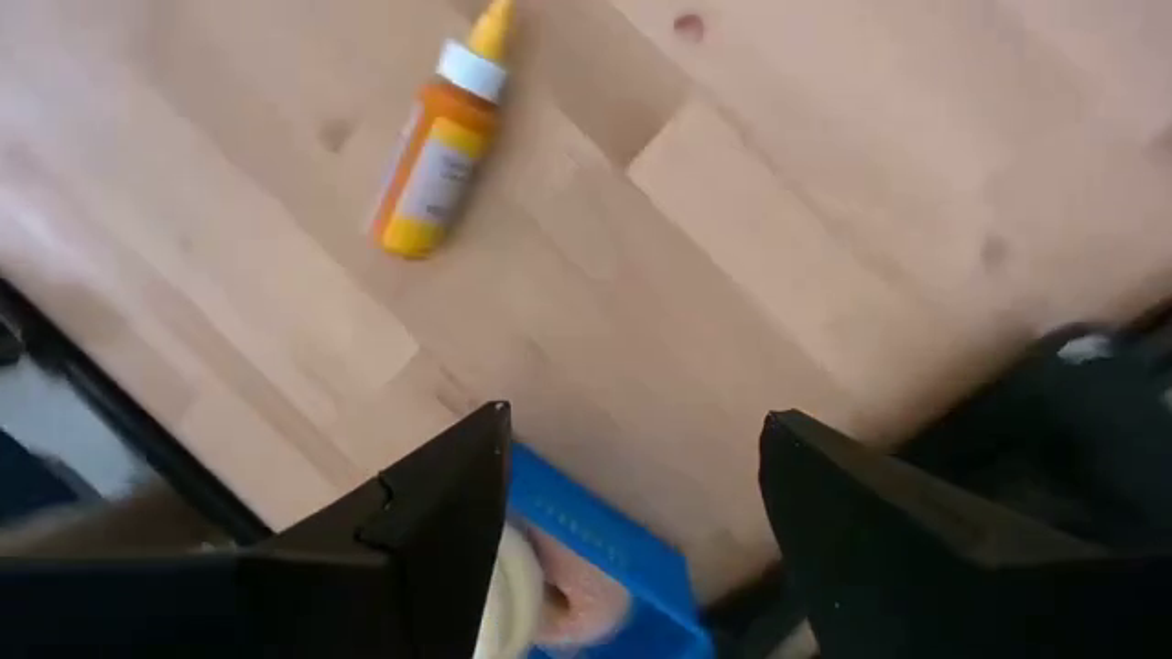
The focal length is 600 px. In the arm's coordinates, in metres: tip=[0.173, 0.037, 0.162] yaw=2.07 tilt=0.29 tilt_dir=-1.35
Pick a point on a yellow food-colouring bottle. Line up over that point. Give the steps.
Yellow food-colouring bottle: pixel (449, 129)
Spot straight below the gripper: (713, 262)
Error right in the picture ≈ -0.113 m
Error up in the picture ≈ 0.058 m
Picture right, in the arm's axes = (cos(yaw), sin(yaw)) = (cos(2.07), sin(2.07)) = (-0.479, 0.878)
Picture up, in the arm's axes = (-sin(yaw), cos(yaw)) = (-0.878, -0.479)
Move = error right × picture right + error up × picture up = -0.113 × (-0.479, 0.878) + 0.058 × (-0.878, -0.479) = (0.003, -0.127) m
Goal = tip + move = (0.173, 0.037) + (0.003, -0.127) = (0.176, -0.090) m
Length of the move = √(0.003² + (-0.127)²) = 0.127 m
Lined up before the move (within 0.02 m)? 0.127 ≥ 0.02, so no
